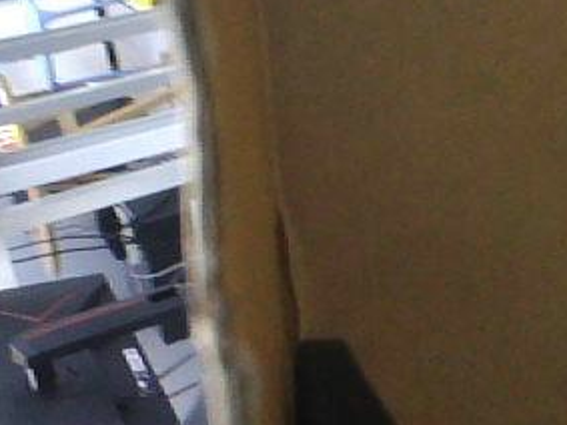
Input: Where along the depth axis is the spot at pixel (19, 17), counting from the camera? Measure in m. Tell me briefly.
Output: 3.94 meters or so.
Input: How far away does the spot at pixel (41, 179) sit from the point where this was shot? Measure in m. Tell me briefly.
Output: Somewhere near 2.10 meters.
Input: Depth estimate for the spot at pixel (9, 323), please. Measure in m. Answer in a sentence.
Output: The depth is 1.88 meters.
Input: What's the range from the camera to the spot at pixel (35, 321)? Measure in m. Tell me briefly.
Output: Looks like 1.88 meters.
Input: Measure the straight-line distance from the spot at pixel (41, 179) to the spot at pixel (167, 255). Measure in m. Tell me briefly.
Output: About 0.41 meters apart.
